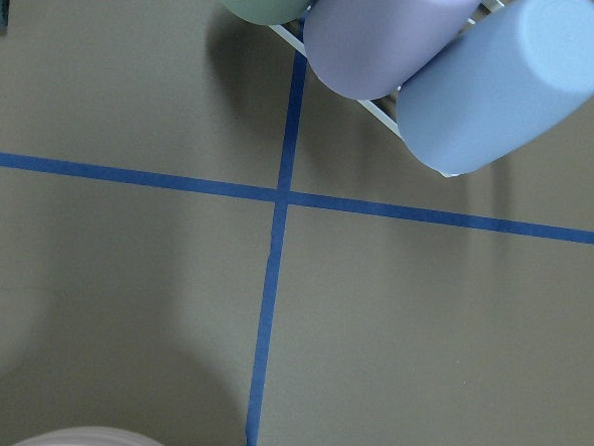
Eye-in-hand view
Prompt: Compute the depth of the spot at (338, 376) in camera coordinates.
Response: Maybe 360 mm.

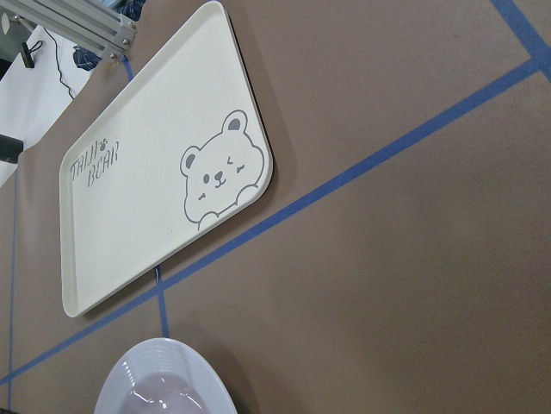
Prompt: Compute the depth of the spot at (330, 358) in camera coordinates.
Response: Maybe 294 mm.

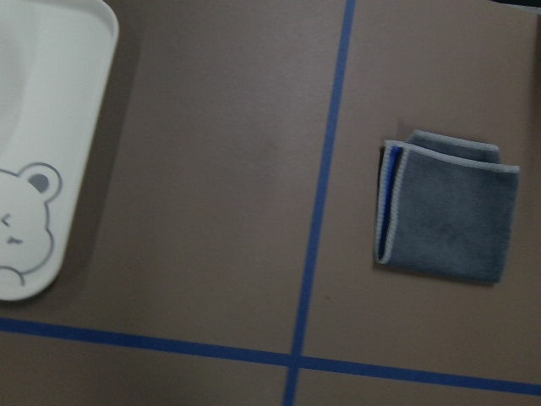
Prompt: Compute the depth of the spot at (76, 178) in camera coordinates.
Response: Maybe 336 mm.

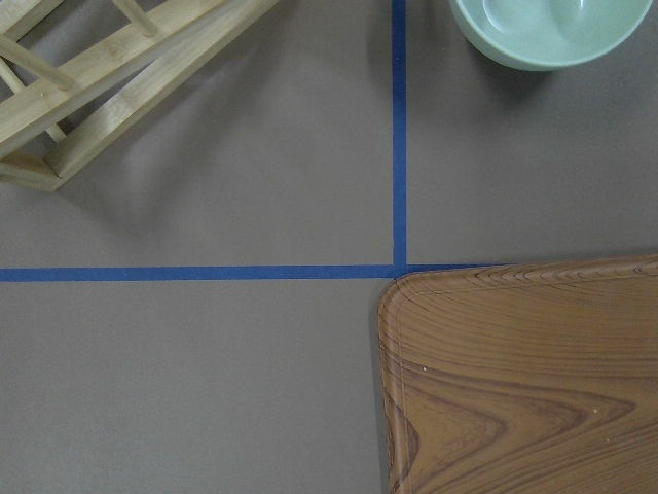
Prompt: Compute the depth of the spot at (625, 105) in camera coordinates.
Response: Maybe 361 mm.

